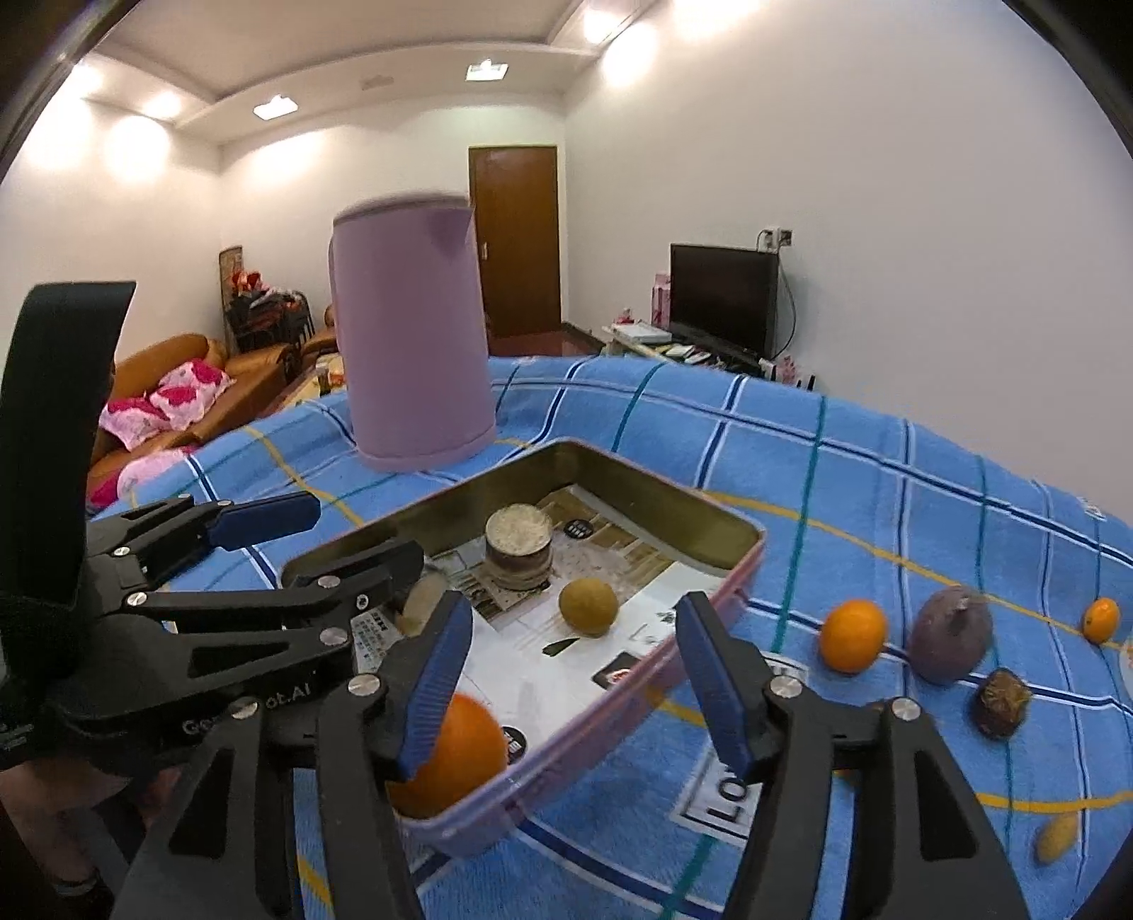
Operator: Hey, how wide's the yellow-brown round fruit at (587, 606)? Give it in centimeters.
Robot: roughly 2.8 centimeters
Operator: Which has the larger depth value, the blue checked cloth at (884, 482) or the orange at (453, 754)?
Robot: the blue checked cloth
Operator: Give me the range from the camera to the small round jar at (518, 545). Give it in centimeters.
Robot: roughly 21.3 centimeters
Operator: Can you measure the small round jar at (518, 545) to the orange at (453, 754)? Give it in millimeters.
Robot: roughly 120 millimeters
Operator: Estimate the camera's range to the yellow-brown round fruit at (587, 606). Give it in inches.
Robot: roughly 7.6 inches
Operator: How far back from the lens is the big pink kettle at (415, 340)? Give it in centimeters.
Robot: roughly 30.4 centimeters
